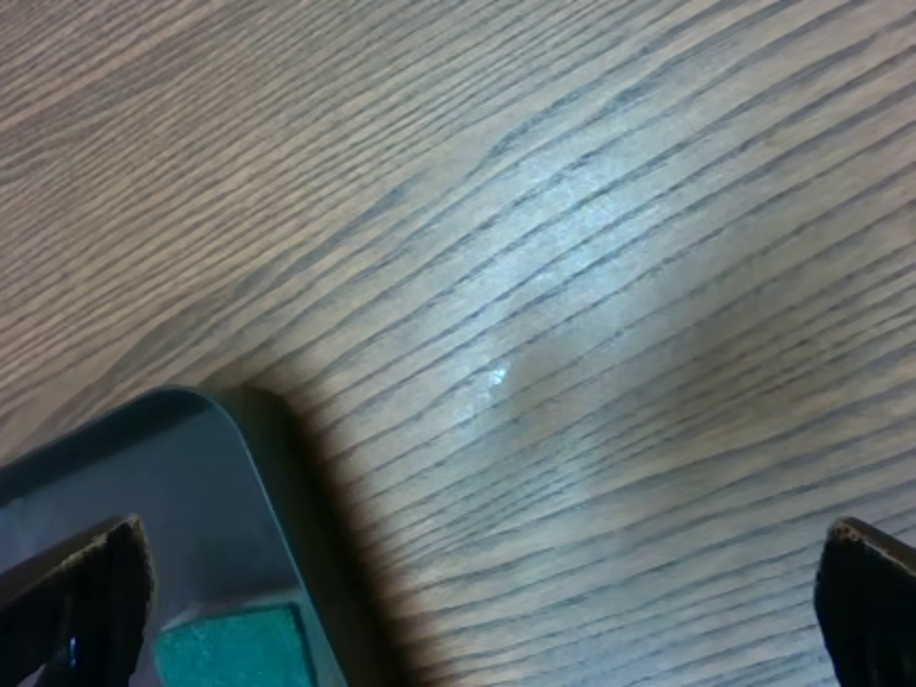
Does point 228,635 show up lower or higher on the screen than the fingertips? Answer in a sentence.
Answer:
Point 228,635 is lower in the photo.
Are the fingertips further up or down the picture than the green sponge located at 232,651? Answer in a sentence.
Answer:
The fingertips are further up in the picture.
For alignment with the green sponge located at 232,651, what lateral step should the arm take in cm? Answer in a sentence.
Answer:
It comes to 8.9 centimetres left.
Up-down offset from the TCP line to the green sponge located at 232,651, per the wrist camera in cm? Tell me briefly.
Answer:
Around 14.5 centimetres down, I think.
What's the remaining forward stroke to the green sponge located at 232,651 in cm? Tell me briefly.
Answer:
9.9 centimetres.
